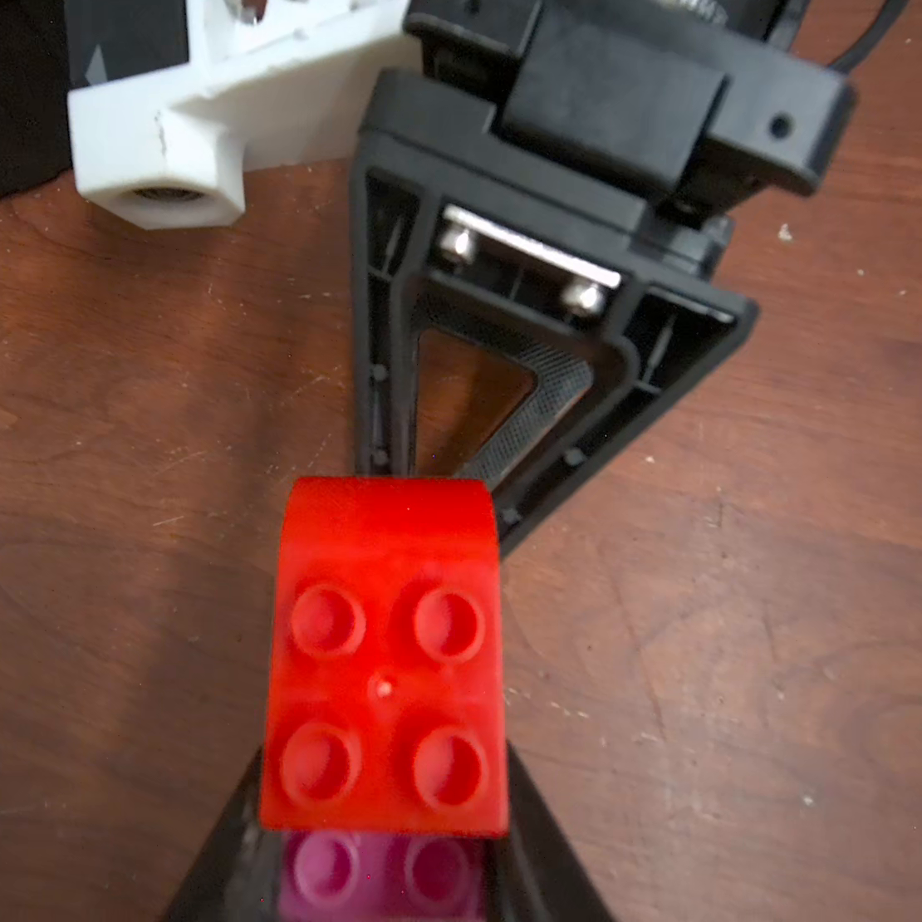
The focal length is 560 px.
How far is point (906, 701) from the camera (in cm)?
15.7
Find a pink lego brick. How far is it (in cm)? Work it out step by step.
Position in the image: (353, 875)
Opposite edges: (281, 876), (483, 876)
Size in the image = 483 - 281 = 202 px
True size ~ 2.6 cm
Depth = focal length * true size / size in the image = 560 * 2.6 / 202 = 7.2 cm
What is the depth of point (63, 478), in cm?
19.7
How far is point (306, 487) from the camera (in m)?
0.081
